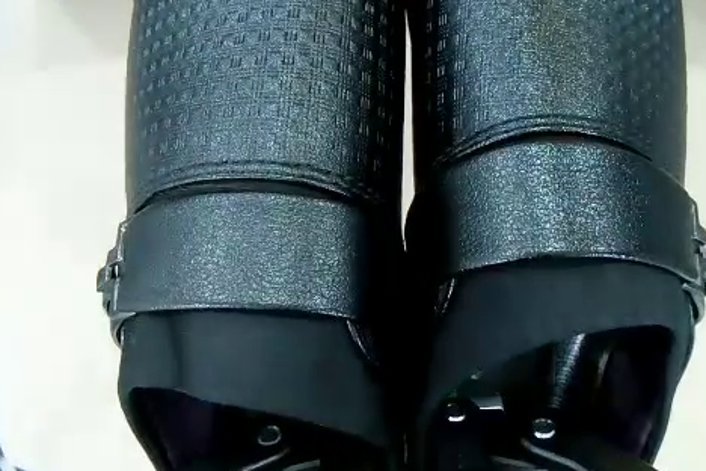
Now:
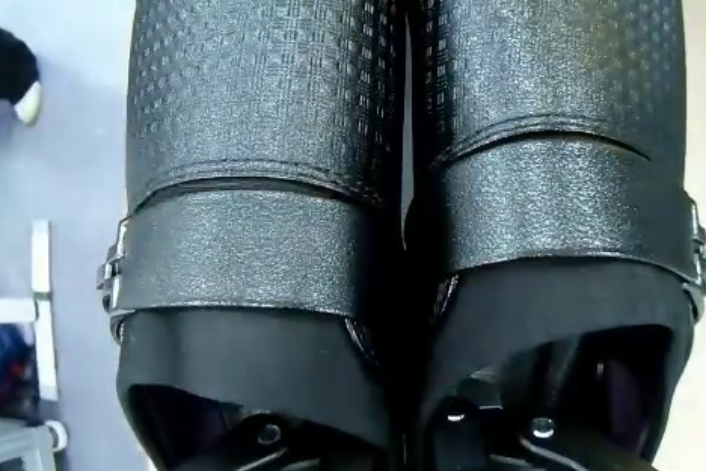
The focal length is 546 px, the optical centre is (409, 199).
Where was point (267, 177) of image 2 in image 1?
moved
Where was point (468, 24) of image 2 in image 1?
moved
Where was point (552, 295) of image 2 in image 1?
moved
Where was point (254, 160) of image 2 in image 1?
moved
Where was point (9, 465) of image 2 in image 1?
out of view
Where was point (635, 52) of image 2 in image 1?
moved
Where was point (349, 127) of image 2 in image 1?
moved
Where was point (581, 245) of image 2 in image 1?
moved
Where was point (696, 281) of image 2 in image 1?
on the gripper
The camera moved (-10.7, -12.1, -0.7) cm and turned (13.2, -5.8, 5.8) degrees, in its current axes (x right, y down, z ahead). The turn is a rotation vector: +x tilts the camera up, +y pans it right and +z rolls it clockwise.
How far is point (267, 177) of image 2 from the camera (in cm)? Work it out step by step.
Match in image 1: it moved, so can't triangulate
Depth by eye ≈ 10.5 cm
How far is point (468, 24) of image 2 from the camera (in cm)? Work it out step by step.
Match in image 1: it moved, so can't triangulate
Depth by eye ≈ 11.5 cm
